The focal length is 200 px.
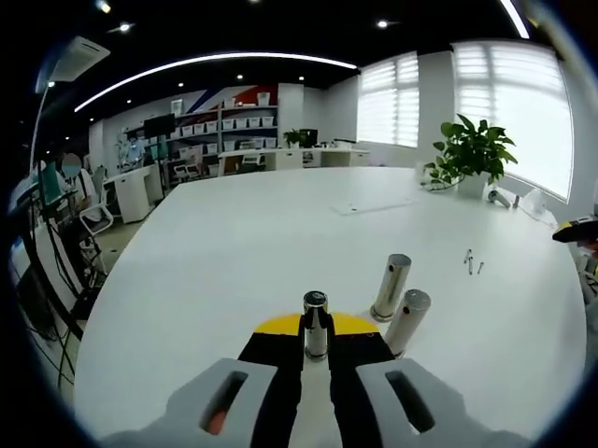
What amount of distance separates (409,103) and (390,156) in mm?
1074

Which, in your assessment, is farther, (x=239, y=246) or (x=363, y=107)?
(x=363, y=107)

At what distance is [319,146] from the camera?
11.725 feet

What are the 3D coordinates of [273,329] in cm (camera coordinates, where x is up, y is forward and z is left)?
(-5.0, 8.6, 1.9)

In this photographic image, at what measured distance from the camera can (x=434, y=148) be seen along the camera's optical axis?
2.310 metres

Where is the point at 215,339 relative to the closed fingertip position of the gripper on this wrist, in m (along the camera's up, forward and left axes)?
(-0.038, 0.020, 0.087)

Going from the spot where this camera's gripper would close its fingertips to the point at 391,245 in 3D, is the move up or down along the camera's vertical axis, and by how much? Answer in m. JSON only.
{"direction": "up", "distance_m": 0.030}

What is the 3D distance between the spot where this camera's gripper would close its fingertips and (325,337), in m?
0.015

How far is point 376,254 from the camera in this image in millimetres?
267

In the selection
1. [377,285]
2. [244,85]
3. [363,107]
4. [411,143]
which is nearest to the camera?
[377,285]

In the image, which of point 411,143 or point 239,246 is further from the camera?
point 411,143

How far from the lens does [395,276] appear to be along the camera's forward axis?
14.1 cm

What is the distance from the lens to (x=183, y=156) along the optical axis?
12.675ft

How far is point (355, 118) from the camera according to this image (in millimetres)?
3931

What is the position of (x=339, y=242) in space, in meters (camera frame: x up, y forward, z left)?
(-0.022, 0.298, -0.042)

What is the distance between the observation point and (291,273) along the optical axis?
0.227 meters

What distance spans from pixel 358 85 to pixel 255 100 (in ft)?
8.731

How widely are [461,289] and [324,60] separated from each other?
4359 millimetres

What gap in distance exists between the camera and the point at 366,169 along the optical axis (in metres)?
1.029

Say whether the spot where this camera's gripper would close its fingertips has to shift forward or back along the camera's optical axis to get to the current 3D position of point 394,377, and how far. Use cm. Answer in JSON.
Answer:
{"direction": "back", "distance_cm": 6.1}

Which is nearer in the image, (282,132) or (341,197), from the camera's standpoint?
(341,197)

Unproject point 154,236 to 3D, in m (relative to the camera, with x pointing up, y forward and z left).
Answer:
(-0.017, 0.291, 0.303)

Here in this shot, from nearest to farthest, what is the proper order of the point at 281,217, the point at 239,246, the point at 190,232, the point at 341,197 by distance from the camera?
the point at 239,246, the point at 190,232, the point at 281,217, the point at 341,197

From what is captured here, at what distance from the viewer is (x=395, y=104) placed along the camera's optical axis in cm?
280.7

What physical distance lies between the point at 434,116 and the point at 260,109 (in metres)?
4.096

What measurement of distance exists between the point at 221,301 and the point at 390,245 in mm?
248

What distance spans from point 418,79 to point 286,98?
3551 mm
